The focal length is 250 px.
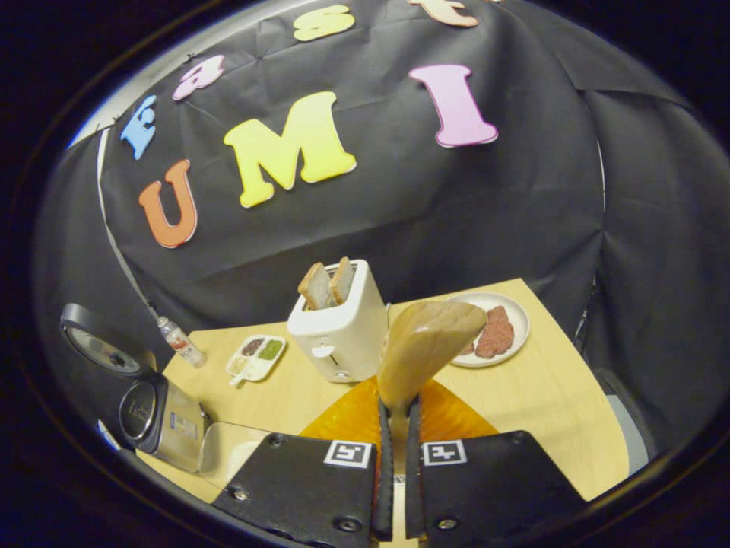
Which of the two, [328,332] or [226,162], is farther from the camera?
[226,162]

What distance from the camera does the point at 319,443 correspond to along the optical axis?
0.063 metres

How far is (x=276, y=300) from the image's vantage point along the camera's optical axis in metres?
0.785

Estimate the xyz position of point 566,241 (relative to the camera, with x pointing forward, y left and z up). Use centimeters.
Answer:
(58.4, -63.9, 12.4)

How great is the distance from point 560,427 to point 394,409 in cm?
32.1

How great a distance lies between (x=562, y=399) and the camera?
0.759 ft

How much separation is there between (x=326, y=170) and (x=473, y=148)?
1.297 feet

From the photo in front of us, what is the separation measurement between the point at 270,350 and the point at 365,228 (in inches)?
17.32

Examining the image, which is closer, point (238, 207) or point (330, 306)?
point (330, 306)

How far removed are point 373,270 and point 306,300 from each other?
1.063 ft

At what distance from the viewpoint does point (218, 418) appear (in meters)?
0.385

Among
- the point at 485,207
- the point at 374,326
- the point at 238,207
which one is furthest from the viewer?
the point at 238,207

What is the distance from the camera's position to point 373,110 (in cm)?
50.9

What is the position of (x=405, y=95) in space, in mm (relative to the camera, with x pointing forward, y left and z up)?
(472, -89, 533)

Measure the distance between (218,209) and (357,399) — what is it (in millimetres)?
788

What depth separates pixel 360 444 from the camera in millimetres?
64

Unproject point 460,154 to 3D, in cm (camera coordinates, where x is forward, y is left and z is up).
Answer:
(53.1, -23.8, 35.4)

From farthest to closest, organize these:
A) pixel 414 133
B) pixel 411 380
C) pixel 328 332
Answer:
pixel 414 133, pixel 328 332, pixel 411 380

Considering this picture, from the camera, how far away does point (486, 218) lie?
60.5 cm

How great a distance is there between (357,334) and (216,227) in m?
0.639

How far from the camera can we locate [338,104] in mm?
509

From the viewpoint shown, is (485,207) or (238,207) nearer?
(485,207)

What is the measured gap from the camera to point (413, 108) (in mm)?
489
